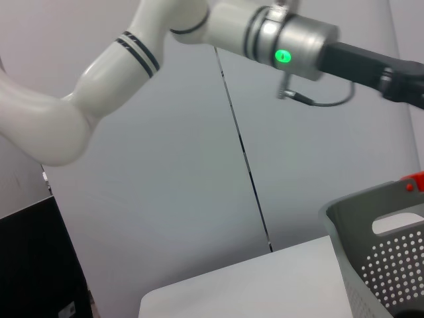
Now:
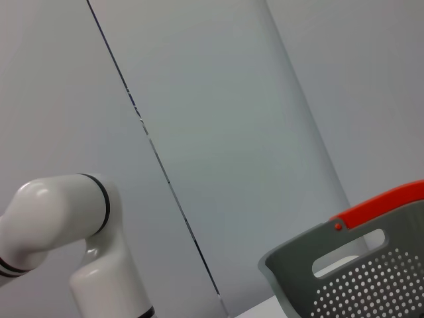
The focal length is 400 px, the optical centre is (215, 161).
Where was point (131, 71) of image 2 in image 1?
out of view
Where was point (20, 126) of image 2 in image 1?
[95, 33]
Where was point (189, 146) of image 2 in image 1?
[259, 76]
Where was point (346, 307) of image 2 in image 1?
[399, 267]
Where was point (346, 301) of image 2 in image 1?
[400, 262]
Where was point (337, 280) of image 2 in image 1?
[396, 240]
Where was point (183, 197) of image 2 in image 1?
[245, 128]
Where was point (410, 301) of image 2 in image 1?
out of view
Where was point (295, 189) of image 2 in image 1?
[363, 136]
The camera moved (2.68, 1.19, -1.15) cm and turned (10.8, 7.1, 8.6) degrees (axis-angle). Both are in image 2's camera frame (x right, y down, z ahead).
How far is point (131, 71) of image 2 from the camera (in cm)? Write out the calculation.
In image 1: out of view, so can't triangulate
Depth ≈ 79.6 cm
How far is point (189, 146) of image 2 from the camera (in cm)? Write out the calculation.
In image 1: (259, 76)
Lens distortion: small
Without the rotation = (259, 76) rotated by (-10.8, -7.1, -8.6) degrees = (202, 151)
Disparity in x = 202 - 189 = 13 px
Pixels from centre = 202 - 215 = -13 px
Depth = (focal length × move right - pixels from centre × move ahead) / disparity = (400 × 2.68 - (-13) × (-1.15)) / 13 = (1072 - 14.95) / 13 = 1057.05 / 13 = 81.3 cm
